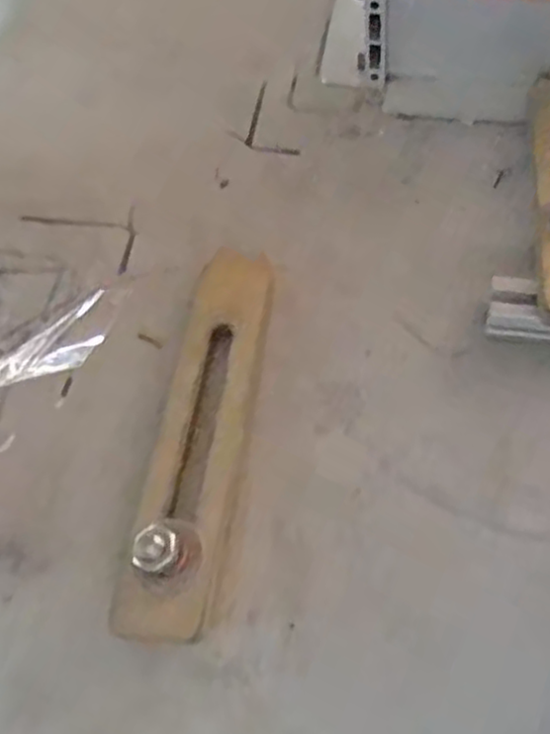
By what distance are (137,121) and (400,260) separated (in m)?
0.153

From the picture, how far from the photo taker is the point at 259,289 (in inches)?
12.12

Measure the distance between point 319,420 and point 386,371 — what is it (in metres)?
0.035

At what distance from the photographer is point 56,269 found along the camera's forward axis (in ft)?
1.080

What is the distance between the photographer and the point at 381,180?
33.2 cm

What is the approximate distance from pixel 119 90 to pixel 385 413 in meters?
0.224

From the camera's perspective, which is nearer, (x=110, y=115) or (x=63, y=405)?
(x=63, y=405)

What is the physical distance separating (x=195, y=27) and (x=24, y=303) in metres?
0.184

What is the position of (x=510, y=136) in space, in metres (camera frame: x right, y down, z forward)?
(0.116, -0.115, 0.326)

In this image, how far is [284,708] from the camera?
0.241 m

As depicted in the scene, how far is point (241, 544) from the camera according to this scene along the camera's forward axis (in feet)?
0.845

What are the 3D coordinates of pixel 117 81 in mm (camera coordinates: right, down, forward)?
(-81, -153, 377)

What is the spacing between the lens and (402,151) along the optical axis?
33.9 centimetres

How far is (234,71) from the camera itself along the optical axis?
1.213 feet

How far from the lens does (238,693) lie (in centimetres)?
24.4

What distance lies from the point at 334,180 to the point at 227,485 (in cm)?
15.4

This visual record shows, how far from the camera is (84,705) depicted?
9.87 inches

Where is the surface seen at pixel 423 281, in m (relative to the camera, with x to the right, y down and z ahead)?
(0.067, -0.039, 0.306)

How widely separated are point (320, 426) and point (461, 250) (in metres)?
0.104
